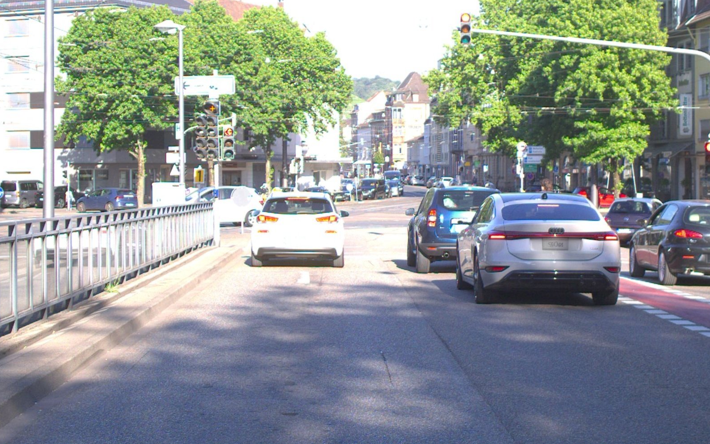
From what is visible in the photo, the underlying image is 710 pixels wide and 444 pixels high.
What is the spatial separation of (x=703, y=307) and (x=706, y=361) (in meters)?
6.65

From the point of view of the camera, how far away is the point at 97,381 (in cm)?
1211

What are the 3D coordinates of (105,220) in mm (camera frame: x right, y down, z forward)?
(-2894, -13, 17822)

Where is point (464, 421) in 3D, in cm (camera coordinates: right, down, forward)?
(73, 132, 1030)

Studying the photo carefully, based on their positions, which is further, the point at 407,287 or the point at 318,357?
the point at 407,287

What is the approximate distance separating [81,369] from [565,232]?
894 centimetres

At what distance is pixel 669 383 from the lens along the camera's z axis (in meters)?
12.4

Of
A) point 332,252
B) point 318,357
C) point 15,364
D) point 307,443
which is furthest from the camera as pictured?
point 332,252

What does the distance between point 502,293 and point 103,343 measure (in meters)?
7.91

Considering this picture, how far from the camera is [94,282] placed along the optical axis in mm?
17145

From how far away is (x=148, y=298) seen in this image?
18845 millimetres

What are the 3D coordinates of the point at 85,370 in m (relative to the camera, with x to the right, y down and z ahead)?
(-2.16, 1.19, 12.35)

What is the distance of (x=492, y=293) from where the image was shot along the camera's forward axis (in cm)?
2037

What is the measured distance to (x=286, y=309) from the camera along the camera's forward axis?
19155 mm

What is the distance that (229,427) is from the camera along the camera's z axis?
9.76 m

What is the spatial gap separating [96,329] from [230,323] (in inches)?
100

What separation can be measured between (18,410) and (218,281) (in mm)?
15065

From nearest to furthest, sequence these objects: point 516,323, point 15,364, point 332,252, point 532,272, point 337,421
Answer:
point 337,421 → point 15,364 → point 516,323 → point 532,272 → point 332,252

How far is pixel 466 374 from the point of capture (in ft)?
42.3

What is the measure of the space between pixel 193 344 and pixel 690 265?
39.8ft

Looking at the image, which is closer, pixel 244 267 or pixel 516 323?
pixel 516 323

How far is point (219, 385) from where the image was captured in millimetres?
11875

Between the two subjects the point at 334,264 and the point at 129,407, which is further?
the point at 334,264
